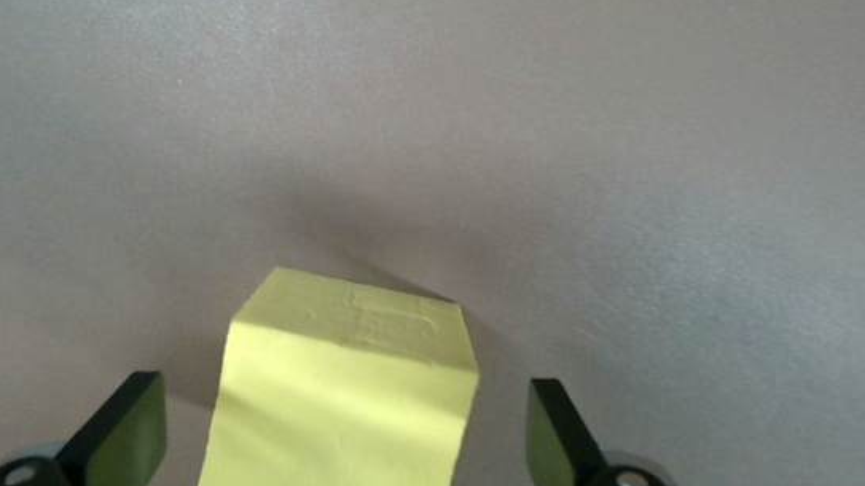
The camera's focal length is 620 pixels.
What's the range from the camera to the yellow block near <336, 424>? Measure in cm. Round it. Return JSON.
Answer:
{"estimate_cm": 16}
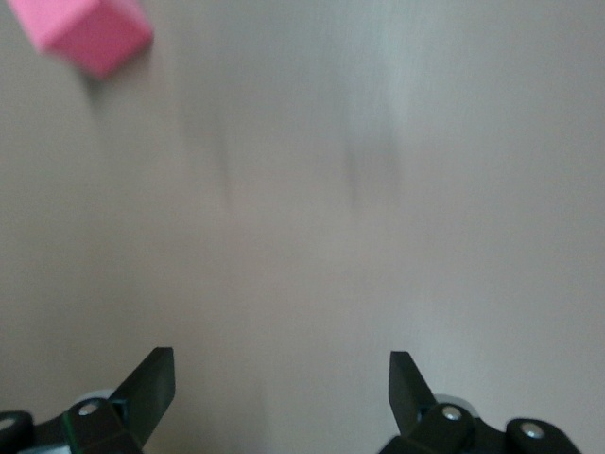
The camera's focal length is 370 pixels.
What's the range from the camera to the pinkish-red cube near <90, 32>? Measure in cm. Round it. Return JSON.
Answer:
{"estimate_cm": 25}
